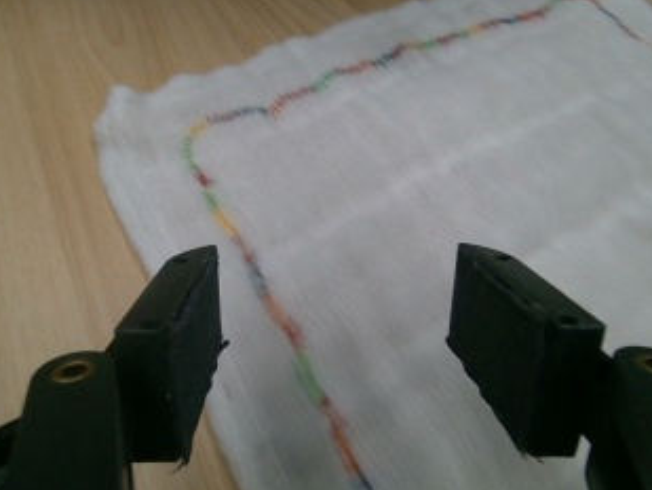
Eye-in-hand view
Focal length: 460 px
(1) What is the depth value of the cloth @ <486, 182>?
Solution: 17.8 centimeters
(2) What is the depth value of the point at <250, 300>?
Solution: 14.5 centimeters
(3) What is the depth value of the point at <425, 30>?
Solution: 22.0 centimeters
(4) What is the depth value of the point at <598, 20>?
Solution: 23.6 centimeters
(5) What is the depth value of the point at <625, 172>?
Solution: 18.7 centimeters
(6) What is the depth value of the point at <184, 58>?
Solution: 19.7 centimeters
